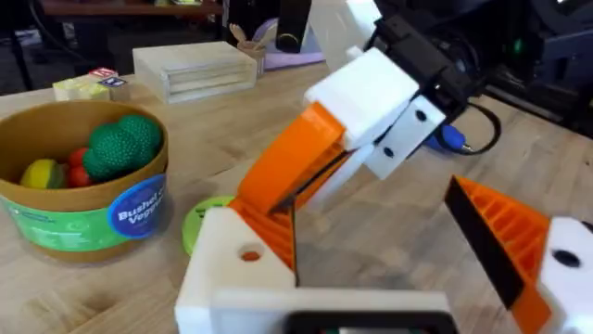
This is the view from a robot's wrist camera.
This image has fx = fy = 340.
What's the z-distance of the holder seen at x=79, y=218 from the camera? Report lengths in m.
0.256
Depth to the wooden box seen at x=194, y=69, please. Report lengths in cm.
57.2
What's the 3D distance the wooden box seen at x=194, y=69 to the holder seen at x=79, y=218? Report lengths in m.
0.378
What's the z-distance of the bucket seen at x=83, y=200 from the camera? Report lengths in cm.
24.7
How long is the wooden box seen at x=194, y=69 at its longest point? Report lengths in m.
0.209
